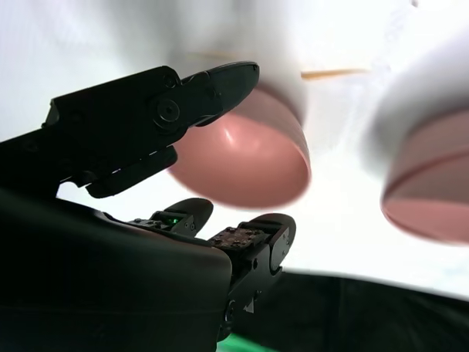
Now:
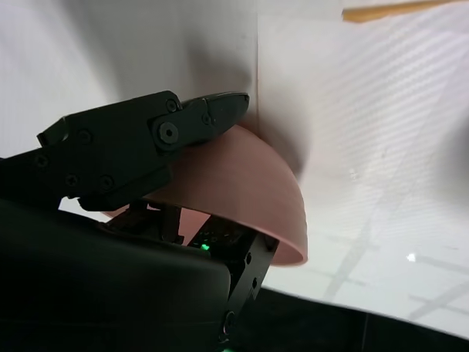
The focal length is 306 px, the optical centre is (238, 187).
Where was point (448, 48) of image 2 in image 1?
[350, 95]
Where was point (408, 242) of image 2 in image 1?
[352, 213]
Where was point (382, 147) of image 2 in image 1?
[326, 147]
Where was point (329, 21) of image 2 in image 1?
[291, 81]
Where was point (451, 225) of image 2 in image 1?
[375, 197]
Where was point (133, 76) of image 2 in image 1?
hidden
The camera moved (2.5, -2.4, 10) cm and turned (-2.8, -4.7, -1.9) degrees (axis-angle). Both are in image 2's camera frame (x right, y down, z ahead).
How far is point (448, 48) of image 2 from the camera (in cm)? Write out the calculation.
Same point in image 1: (350, 95)
Lens distortion: small
With the camera's turn undone = (350, 95) rotated by (2.8, 4.7, 1.9) degrees = (385, 79)
Shift in x = 385 - 448 = -63 px
Pixels from centre = 385 - 238 = 147 px
Depth = (focal length * move right - pixels from centre * move ahead) / shift = (306 * 2.5 - 147 * 10) / (-63) = (765 - 1470) / (-63) = -705 / (-63) = 11.2 cm
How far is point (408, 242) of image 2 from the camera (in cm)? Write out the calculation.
Same point in image 1: (352, 213)
Lens distortion: small
With the camera's turn undone = (352, 213) rotated by (2.8, 4.7, 1.9) degrees = (380, 203)
Shift in y = 203 - 242 = -39 px
Pixels from centre = 203 - 187 = 16 px
Depth = (focal length * move down - pixels from centre * move ahead) / shift = (306 * (-2.4) - 16 * 10) / (-39) = (-734.4 - 160) / (-39) = -894.4 / (-39) = 22.9 cm
